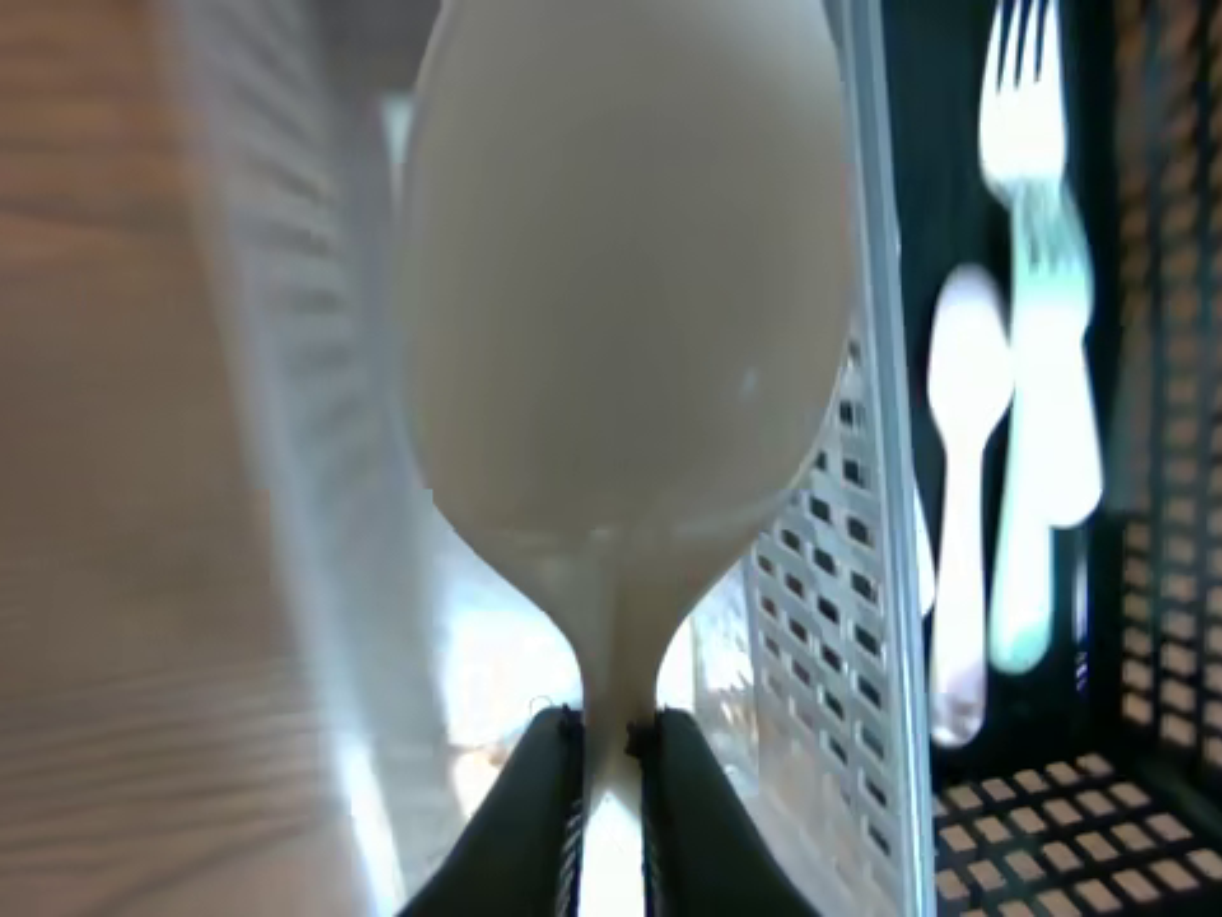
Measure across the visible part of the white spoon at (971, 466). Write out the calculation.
Actual span: about 15.9 cm
Edges: (971, 266), (971, 739)
Span in the image = 739 - 266 = 473 px
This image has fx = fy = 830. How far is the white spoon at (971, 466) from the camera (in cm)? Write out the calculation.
Distance = focal length * actual span / span in the image = 830 * 15.9 / 473 = 27.9 cm
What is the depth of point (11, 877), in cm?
24.7
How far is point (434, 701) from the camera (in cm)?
25.9
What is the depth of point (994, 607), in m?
0.278
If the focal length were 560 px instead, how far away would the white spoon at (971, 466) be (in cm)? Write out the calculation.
Distance = focal length * actual span / span in the image = 560 * 15.9 / 473 = 18.8 cm
